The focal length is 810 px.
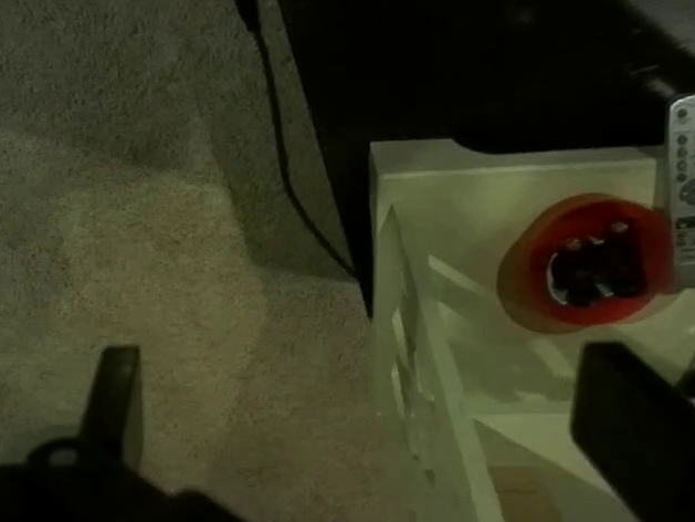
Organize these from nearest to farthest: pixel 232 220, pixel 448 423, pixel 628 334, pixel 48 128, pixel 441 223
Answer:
pixel 448 423 < pixel 441 223 < pixel 628 334 < pixel 48 128 < pixel 232 220

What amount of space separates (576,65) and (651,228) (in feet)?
0.550

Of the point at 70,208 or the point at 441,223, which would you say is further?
the point at 70,208

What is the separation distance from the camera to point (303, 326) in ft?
4.554

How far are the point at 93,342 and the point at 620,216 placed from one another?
0.951 metres

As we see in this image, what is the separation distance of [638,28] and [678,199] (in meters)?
0.162

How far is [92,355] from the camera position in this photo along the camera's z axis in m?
1.392

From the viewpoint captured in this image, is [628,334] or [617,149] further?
[628,334]

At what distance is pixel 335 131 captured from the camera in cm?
80.3

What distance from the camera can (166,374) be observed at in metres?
1.417

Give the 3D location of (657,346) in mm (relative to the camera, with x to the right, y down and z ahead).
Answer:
(289, 82, 829)

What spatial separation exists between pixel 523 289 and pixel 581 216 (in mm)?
81

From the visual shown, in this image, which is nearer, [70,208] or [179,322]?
[70,208]

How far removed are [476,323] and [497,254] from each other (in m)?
0.074

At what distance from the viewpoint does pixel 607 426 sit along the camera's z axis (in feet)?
0.522

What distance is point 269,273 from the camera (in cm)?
133.9

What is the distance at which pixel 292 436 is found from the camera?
149.7 centimetres

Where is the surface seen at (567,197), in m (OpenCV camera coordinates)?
(0.188, -0.055, 0.753)

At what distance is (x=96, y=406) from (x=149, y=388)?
135.5 cm

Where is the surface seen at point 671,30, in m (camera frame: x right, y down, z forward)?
(0.281, -0.204, 0.784)

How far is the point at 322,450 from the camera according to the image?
1.515 metres

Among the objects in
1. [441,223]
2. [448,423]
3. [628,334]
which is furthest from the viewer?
[628,334]

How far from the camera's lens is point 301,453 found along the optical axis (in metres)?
1.518
